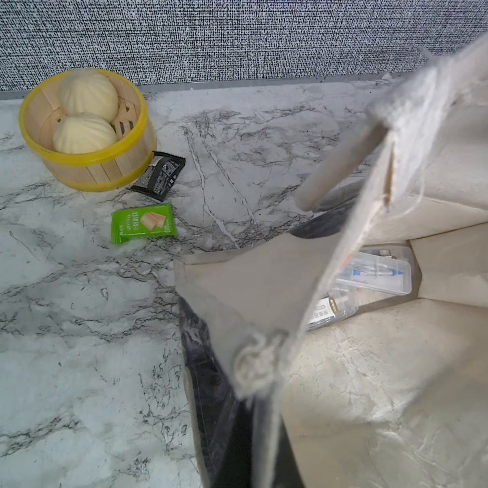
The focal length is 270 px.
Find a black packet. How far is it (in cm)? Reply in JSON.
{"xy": [159, 175], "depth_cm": 38.8}
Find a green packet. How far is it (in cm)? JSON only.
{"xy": [143, 223], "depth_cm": 36.4}
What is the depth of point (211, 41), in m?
0.48
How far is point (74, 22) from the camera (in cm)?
41.8
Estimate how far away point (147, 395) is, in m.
0.30
